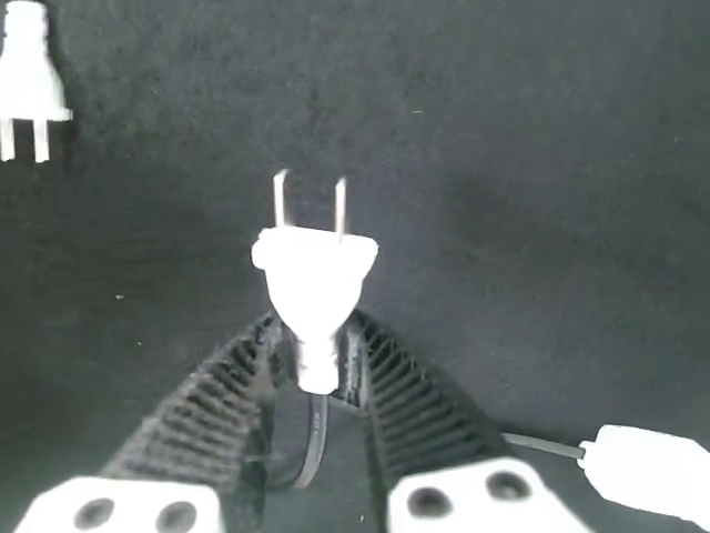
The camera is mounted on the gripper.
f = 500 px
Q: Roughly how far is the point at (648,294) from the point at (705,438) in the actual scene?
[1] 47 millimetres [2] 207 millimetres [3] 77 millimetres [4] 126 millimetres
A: [3] 77 millimetres
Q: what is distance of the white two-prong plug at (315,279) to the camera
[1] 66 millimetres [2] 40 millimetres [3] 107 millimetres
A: [3] 107 millimetres
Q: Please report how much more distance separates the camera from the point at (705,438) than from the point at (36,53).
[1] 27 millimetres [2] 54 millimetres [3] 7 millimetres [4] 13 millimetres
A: [2] 54 millimetres
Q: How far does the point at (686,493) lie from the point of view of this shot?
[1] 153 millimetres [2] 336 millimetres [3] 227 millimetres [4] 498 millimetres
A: [3] 227 millimetres
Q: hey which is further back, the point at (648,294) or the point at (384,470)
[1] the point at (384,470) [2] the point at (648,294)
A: [2] the point at (648,294)
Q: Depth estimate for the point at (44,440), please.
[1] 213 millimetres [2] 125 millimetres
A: [1] 213 millimetres
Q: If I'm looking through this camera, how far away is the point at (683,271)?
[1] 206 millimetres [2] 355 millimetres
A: [1] 206 millimetres
